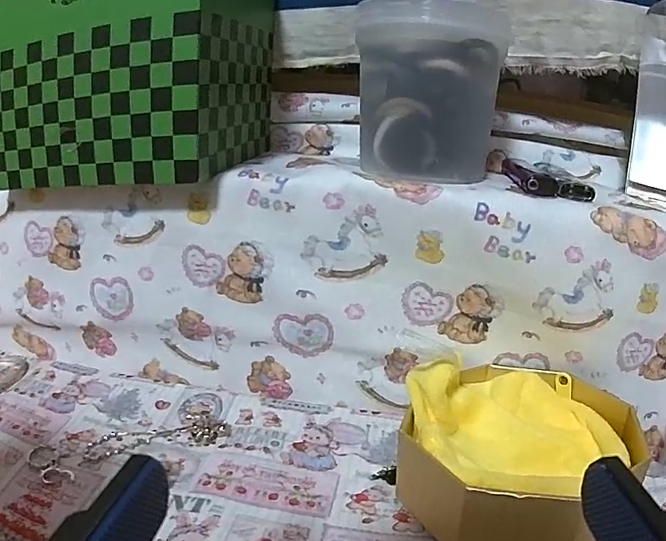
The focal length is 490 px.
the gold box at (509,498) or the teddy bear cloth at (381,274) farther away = teddy bear cloth
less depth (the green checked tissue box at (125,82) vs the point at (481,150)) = green checked tissue box at (125,82)
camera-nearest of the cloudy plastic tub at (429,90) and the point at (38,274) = cloudy plastic tub at (429,90)
